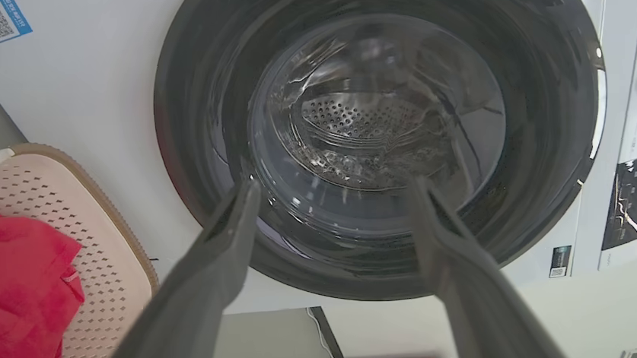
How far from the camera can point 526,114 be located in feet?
1.170

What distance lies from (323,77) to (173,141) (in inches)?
6.78

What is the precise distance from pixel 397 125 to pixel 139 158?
0.308 m

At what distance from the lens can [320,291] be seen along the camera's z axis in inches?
20.26

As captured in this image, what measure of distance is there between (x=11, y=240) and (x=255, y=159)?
0.265 metres

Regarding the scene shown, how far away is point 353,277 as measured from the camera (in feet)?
1.645

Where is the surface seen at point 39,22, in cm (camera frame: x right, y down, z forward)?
(-27.9, -15.6, 35.4)

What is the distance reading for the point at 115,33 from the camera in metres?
0.357

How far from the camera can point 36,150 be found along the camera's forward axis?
37.6 centimetres

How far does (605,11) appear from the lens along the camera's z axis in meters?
0.288

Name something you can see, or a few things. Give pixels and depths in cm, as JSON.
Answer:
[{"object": "basket", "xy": [80, 206], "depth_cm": 42.1}]

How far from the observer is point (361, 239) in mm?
495

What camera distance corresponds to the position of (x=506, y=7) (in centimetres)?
28.8

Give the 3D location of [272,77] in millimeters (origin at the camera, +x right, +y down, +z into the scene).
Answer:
(-49, -104, 372)

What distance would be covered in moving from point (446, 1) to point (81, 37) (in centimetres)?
35.8
